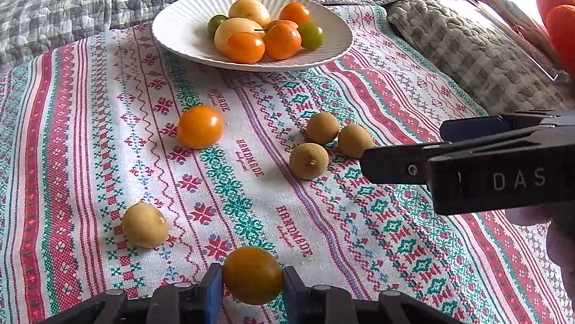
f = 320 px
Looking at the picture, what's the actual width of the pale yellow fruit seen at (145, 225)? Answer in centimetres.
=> 2.6 cm
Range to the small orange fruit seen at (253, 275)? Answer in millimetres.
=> 140 mm
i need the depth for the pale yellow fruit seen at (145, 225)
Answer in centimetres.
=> 16.7 cm
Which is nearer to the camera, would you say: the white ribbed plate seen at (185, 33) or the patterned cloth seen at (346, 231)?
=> the patterned cloth
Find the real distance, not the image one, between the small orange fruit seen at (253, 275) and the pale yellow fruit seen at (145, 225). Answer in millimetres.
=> 68 mm
